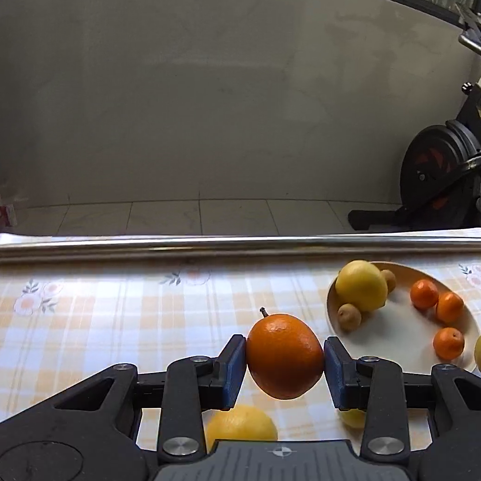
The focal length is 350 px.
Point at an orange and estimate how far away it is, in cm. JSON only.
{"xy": [285, 355], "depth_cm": 13.0}
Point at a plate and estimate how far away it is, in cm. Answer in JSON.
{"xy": [397, 338], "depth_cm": 37.9}
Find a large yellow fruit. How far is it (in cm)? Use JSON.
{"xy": [241, 424], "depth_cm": 22.8}
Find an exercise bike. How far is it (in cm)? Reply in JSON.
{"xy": [453, 170], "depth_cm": 114.7}
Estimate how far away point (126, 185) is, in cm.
133.5
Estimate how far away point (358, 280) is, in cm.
37.7
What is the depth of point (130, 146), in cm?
123.8
